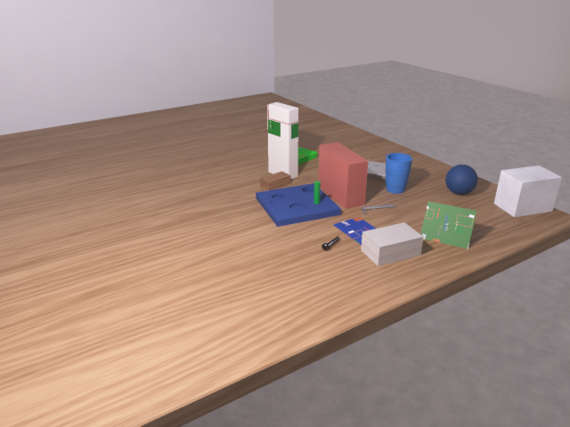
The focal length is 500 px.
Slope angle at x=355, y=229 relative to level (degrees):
0°
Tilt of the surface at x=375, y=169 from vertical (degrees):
89°
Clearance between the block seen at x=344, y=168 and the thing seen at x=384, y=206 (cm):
1.1 centimeters
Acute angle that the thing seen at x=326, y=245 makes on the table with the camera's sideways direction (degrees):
50°
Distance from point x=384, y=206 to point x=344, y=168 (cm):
10.1 centimeters
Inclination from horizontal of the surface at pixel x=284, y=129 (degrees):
90°
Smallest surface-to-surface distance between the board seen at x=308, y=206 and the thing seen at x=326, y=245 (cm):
7.5 centimeters
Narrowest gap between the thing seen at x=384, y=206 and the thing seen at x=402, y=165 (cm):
5.4 centimeters
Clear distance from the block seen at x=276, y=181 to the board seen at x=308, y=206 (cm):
2.2 centimeters
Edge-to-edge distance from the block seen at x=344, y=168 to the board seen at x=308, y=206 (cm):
1.3 centimeters
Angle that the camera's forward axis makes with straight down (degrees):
62°
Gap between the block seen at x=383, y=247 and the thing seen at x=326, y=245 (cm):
3.9 centimeters
